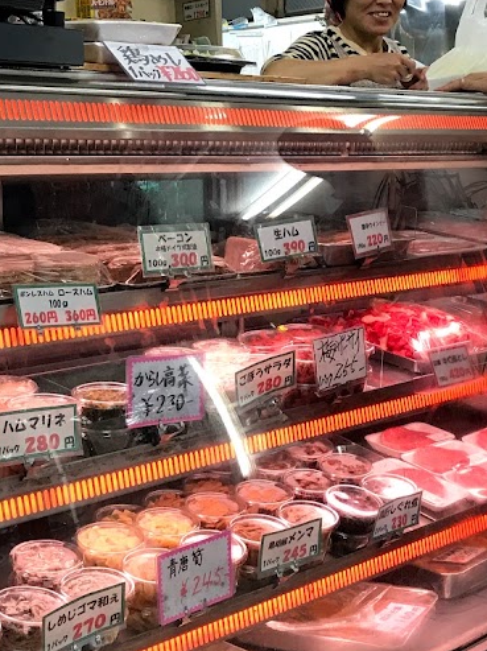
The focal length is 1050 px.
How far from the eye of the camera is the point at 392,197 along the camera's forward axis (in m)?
2.95

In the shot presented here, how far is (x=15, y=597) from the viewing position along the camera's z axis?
6.63 feet

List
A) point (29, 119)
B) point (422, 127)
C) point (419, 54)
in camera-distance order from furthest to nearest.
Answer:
point (419, 54)
point (422, 127)
point (29, 119)

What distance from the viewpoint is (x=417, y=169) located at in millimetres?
2935

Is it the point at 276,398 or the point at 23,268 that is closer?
the point at 23,268

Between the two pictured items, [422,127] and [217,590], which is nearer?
[217,590]

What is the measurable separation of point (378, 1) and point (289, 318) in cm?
136

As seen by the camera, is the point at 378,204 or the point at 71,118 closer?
the point at 71,118

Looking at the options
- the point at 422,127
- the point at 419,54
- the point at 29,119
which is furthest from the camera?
the point at 419,54

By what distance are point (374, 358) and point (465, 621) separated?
2.46 feet

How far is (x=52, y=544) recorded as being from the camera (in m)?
2.24

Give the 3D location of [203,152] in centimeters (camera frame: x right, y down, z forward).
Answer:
(-8, -37, 224)

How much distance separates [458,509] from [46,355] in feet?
3.86

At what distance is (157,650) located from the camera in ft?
6.91

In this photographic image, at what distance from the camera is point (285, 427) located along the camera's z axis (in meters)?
2.43

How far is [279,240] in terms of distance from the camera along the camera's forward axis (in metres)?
2.40

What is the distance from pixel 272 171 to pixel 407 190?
69 cm

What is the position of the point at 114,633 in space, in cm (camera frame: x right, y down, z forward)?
(-24, 58, 204)

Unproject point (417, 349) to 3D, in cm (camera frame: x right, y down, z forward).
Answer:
(47, 6, 279)

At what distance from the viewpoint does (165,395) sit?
220cm

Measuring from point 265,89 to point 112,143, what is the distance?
1.12 feet

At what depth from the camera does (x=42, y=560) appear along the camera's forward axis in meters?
2.17

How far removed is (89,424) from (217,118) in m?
0.66
